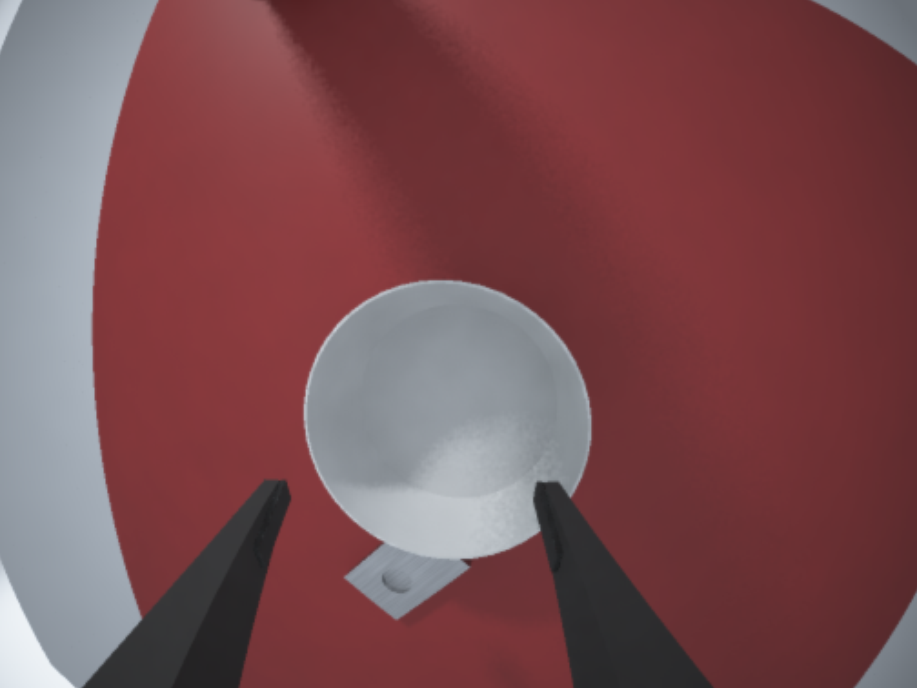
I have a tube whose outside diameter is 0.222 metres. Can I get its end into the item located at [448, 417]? nope
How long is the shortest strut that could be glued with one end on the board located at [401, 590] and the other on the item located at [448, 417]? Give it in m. 0.016
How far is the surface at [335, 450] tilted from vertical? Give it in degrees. 8
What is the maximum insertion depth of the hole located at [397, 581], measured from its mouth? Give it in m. 0.004
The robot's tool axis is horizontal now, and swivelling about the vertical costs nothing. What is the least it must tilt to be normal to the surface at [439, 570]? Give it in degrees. 90
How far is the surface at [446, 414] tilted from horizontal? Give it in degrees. 0
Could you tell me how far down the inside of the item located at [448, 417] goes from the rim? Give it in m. 0.049
